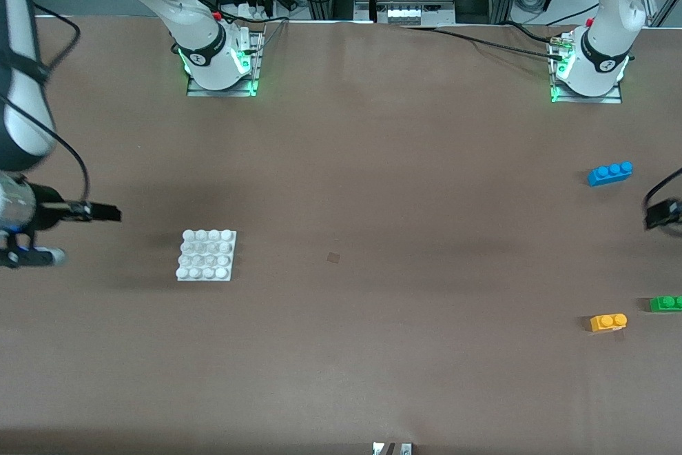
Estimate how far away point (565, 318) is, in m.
1.056
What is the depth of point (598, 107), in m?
1.251
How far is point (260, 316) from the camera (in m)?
1.063
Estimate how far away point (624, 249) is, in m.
1.117
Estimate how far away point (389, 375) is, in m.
1.019
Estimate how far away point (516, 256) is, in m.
1.111
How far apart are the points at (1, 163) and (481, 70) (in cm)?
111.2
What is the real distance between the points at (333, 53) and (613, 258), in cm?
95.3
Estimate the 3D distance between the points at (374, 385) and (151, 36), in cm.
120.1
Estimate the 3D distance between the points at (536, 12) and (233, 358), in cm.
215.2
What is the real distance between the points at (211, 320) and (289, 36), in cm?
85.4
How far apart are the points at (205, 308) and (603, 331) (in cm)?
93.5
